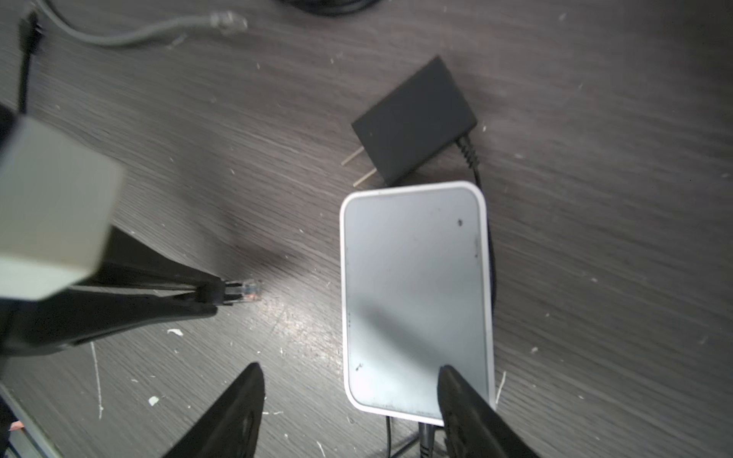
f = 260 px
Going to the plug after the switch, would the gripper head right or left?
left
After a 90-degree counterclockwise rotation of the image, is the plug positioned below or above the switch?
below
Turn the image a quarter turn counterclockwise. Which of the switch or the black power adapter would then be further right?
the switch
